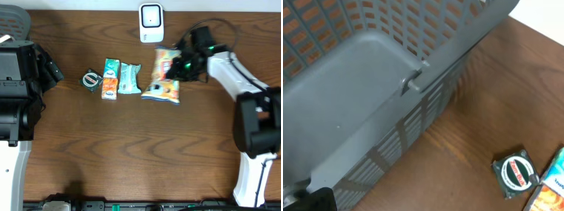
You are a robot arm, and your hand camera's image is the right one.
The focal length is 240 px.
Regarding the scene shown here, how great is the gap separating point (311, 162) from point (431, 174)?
0.193 metres

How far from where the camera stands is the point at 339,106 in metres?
0.436

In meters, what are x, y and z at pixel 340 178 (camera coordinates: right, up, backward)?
(-0.048, -0.043, -0.144)

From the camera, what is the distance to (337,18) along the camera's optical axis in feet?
1.426

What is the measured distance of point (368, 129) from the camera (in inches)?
6.05

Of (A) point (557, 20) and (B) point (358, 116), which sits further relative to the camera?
(A) point (557, 20)

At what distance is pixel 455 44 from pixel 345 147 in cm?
10.1

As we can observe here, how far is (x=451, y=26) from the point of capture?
33.6 cm

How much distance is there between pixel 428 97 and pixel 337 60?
0.288 metres

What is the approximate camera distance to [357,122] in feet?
1.396

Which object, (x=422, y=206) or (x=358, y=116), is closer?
(x=422, y=206)

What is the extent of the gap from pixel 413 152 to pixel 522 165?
0.615ft

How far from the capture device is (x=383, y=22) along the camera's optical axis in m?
0.454

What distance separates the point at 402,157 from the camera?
42.0 cm

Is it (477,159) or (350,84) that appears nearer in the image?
(477,159)

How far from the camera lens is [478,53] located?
0.507 m

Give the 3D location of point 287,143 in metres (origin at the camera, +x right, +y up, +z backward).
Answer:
(-0.219, -0.061, -0.411)

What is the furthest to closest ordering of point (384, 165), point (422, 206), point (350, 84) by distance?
point (350, 84)
point (422, 206)
point (384, 165)

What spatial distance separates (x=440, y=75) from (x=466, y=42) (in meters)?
0.033

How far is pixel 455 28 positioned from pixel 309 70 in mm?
273

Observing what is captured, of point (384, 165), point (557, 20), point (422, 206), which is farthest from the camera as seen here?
point (557, 20)

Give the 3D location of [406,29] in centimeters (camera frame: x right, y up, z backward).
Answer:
(-2.7, 12.9, -42.1)

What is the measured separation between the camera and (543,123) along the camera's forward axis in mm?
439
